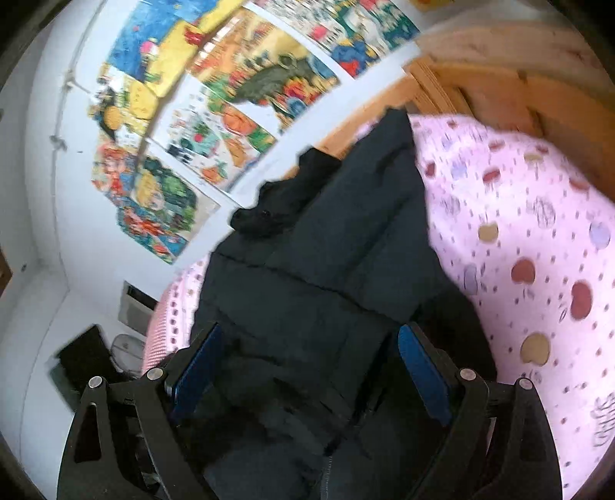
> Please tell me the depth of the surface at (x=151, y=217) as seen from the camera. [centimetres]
82.6 cm.
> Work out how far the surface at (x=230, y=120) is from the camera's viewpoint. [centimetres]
56.5 cm.
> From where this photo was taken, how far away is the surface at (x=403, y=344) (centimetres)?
10.4 cm.
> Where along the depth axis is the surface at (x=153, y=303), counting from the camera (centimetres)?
128.3 cm.
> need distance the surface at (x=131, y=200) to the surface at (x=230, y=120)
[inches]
22.5 in.
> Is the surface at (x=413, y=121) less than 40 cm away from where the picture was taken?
Yes.
